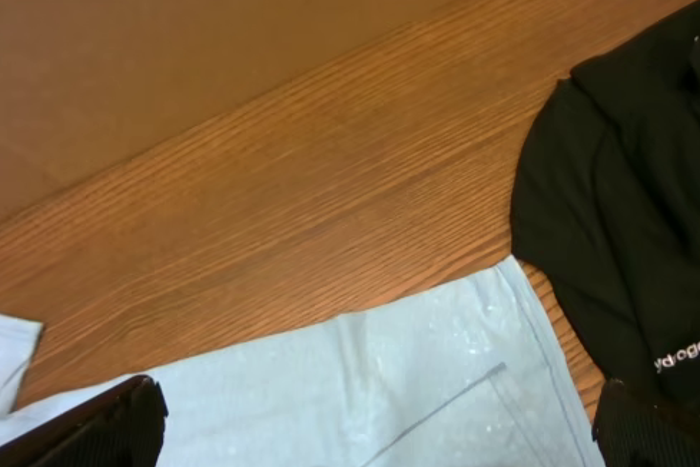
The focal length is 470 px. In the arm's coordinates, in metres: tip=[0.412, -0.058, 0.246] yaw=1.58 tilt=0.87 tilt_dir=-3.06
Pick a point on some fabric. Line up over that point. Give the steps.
Fabric: pixel (410, 396)
Going straight down, the gripper lands at: (414, 435)
Offset right in the image ≈ -0.002 m
Offset up in the image ≈ 0.026 m
Image right, in the arm's axes = (cos(yaw), sin(yaw)) = (cos(1.58), sin(1.58)) = (-0.009, 1.000)
Image up, in the arm's axes = (-sin(yaw), cos(yaw)) = (-1.000, -0.009)
Move = offset right × image right + offset up × image up = -0.002 × (-0.009, 1.000) + 0.026 × (-1.000, -0.009) = (-0.026, -0.002) m
Target = tip + move = (0.412, -0.058) + (-0.026, -0.002) = (0.386, -0.060) m
Length of the move = √((-0.026)² + (-0.002)²) = 0.026 m
Lined up before the move (within 0.02 m)? 0.026 ≥ 0.02, so no
